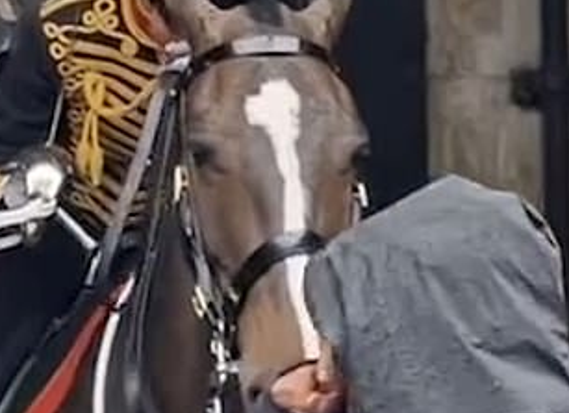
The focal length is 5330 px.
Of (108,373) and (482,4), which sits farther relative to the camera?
(482,4)

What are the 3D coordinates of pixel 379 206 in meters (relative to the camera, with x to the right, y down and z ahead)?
(0.23, 0.00, 12.77)

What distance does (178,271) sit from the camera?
28.5 ft

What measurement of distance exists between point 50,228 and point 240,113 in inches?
64.2

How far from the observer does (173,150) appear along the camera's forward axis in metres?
8.86

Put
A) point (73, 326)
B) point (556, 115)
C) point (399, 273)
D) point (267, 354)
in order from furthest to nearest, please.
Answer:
point (556, 115) > point (73, 326) > point (267, 354) > point (399, 273)

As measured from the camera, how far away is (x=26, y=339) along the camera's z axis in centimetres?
1021

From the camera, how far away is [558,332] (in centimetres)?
514

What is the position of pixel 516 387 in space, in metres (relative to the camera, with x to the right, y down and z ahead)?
(0.22, 0.17, 5.05)

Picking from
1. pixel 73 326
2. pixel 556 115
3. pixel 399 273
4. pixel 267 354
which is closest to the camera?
pixel 399 273

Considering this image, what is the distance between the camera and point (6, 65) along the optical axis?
11114mm

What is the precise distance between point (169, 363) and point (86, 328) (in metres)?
0.69

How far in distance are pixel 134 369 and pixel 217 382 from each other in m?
0.45

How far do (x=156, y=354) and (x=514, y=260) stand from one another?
367cm

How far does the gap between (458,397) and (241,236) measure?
10.8ft

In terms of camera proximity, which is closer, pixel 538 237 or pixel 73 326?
pixel 538 237

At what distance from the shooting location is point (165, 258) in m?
8.79

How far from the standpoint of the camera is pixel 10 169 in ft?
32.0

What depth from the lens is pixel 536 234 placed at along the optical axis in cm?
520

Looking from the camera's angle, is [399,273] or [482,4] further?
[482,4]

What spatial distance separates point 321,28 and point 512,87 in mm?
4090

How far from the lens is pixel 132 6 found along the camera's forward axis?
408 inches

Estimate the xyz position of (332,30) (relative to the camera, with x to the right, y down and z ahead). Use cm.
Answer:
(8, -30, 912)
